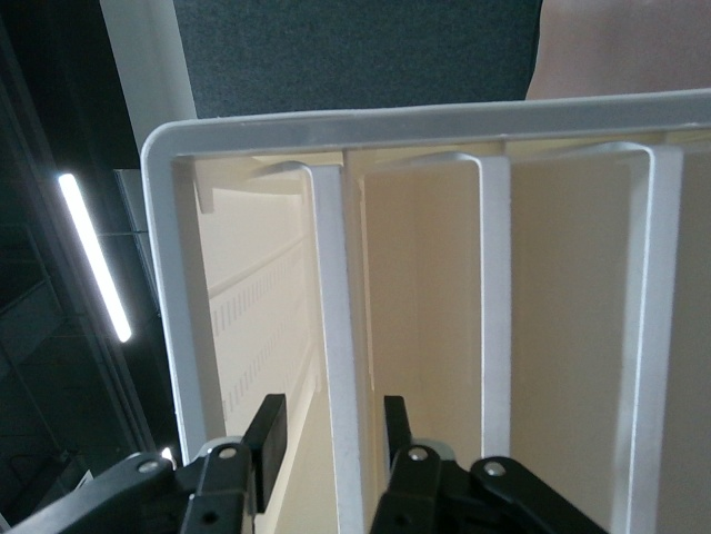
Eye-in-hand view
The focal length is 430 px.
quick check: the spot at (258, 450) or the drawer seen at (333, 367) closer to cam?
spot at (258, 450)
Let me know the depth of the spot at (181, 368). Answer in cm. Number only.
18.1
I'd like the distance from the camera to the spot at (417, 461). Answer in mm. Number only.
114
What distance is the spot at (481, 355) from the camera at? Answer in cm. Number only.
18.8
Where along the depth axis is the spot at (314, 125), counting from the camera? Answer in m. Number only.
0.159
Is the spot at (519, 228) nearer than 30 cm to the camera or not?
yes
